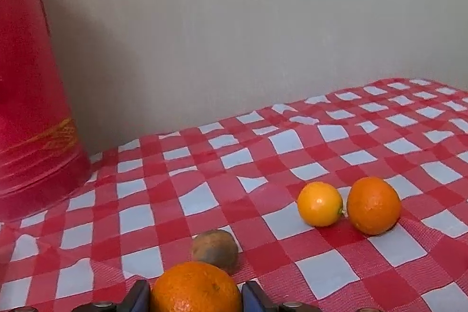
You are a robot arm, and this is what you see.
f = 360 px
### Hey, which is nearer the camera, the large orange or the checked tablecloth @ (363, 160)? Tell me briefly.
The large orange.

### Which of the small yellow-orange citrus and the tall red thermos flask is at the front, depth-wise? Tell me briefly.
Looks like the small yellow-orange citrus.

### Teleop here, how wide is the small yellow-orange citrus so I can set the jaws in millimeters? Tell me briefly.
Something like 33 mm.

